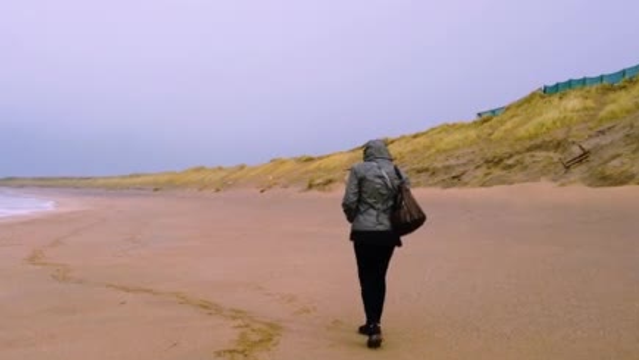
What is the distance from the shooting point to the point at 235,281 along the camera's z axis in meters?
6.26

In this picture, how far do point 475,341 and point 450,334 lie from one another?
250 millimetres

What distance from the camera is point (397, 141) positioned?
39460mm

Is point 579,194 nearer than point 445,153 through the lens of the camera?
Yes

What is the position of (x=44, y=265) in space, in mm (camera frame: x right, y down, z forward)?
(-4132, 1282, 7428)

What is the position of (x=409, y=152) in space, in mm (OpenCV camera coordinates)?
(5792, -1782, 33642)

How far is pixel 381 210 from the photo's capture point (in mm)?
4021

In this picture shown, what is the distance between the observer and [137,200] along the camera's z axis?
105 feet

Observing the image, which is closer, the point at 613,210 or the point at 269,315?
the point at 269,315

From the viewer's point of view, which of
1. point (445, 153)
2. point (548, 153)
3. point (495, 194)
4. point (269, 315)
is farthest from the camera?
point (445, 153)

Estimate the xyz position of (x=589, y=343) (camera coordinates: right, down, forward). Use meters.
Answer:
(1.91, 1.16, 3.66)

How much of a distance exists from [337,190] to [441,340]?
75.1 feet

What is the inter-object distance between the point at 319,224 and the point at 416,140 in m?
24.8

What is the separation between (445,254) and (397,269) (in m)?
1.10

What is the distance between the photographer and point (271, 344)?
3860 mm

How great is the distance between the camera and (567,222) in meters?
9.37

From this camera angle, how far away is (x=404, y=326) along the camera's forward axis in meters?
4.35

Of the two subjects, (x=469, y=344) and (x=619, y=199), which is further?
(x=619, y=199)

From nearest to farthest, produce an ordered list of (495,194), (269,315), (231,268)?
(269,315), (231,268), (495,194)

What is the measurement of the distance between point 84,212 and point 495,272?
59.2 ft

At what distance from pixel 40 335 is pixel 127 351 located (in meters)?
0.95

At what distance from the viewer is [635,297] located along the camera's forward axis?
464cm

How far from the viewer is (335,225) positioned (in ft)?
40.5
